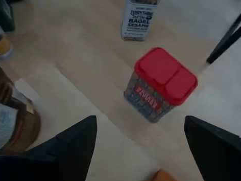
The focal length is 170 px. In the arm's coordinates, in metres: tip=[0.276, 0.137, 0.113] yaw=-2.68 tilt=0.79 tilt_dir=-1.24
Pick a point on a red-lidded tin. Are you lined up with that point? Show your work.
Red-lidded tin: at (161, 84)
Going straight down, the gripper lands at: (120, 144)
Offset right in the image ≈ 0.033 m
Offset up in the image ≈ 0.053 m
Image right, in the arm's axes = (cos(yaw), sin(yaw)) = (cos(-2.68), sin(-2.68)) = (-0.895, -0.445)
Image up, in the arm's axes = (-sin(yaw), cos(yaw)) = (0.445, -0.895)
Move = offset right × image right + offset up × image up = 0.033 × (-0.895, -0.445) + 0.053 × (0.445, -0.895) = (-0.006, -0.062) m
New position = tip + move = (0.276, 0.137) + (-0.006, -0.062) = (0.270, 0.075) m
Length of the move = √((-0.006)² + (-0.062)²) = 0.062 m
Lined up (within 0.02 m)? 0.062 ≥ 0.02, so no
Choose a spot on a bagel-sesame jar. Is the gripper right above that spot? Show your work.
Bagel-sesame jar: at (136, 19)
Going straight down, the gripper lands at: (120, 144)
Offset right in the image ≈ 0.016 m
Offset up in the image ≈ 0.182 m
Image right, in the arm's axes = (cos(yaw), sin(yaw)) = (cos(-2.68), sin(-2.68)) = (-0.895, -0.445)
Image up, in the arm's axes = (-sin(yaw), cos(yaw)) = (0.445, -0.895)
Move = offset right × image right + offset up × image up = 0.016 × (-0.895, -0.445) + 0.182 × (0.445, -0.895) = (0.067, -0.170) m
New position = tip + move = (0.276, 0.137) + (0.067, -0.170) = (0.343, -0.033) m
Length of the move = √(0.067² + (-0.170)²) = 0.183 m
Lined up (within 0.02 m)? 0.183 ≥ 0.02, so no
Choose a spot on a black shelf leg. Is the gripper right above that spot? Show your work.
Black shelf leg: at (240, 29)
Going straight down, the gripper lands at: (120, 144)
Offset right in the image ≈ 0.157 m
Offset up in the image ≈ 0.147 m
Image right, in the arm's axes = (cos(yaw), sin(yaw)) = (cos(-2.68), sin(-2.68)) = (-0.895, -0.445)
Image up, in the arm's axes = (-sin(yaw), cos(yaw)) = (0.445, -0.895)
Move = offset right × image right + offset up × image up = 0.157 × (-0.895, -0.445) + 0.147 × (0.445, -0.895) = (-0.075, -0.201) m
New position = tip + move = (0.276, 0.137) + (-0.075, -0.201) = (0.201, -0.064) m
Length of the move = √((-0.075)² + (-0.201)²) = 0.215 m
Lined up (within 0.02 m)? 0.215 ≥ 0.02, so no
